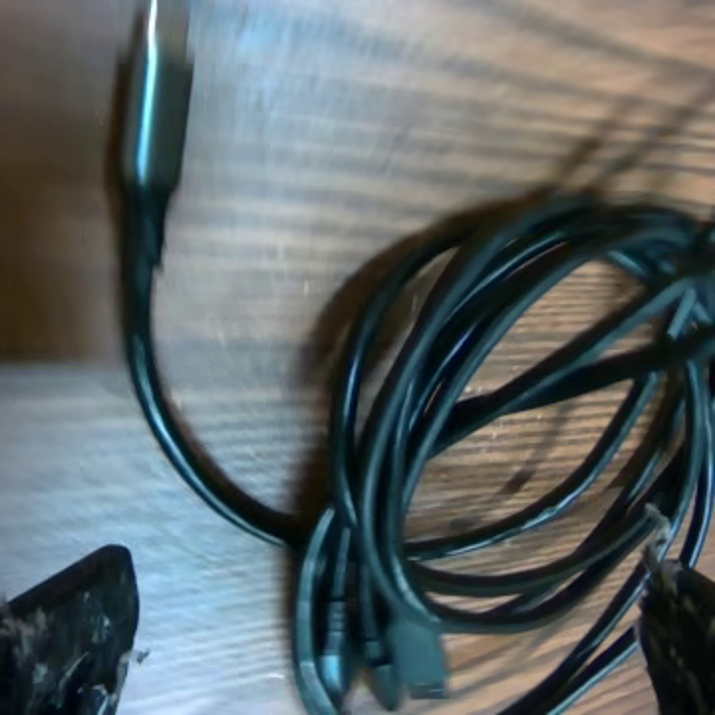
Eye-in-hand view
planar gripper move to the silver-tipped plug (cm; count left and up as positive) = [4.1, 6.3]
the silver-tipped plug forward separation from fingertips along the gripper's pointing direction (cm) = 4.8
